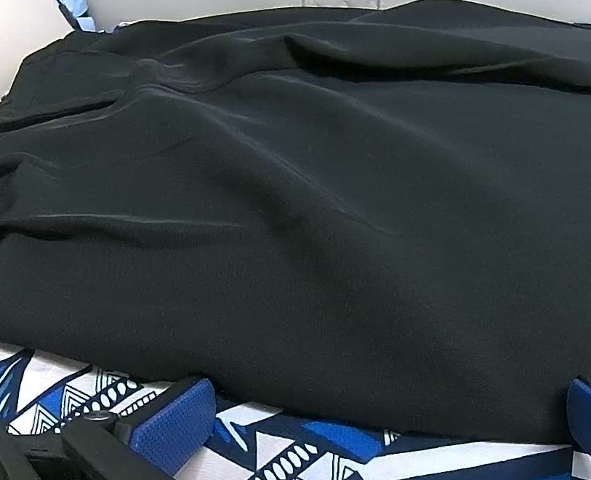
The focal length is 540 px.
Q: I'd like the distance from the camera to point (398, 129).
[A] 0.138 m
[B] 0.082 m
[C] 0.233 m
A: C
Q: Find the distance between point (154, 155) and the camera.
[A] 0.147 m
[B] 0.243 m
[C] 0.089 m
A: B
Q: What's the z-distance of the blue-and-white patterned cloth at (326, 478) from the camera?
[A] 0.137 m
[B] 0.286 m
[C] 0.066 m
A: A
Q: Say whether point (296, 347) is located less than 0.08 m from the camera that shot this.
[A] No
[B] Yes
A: A
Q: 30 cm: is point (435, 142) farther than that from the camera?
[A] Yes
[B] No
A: B
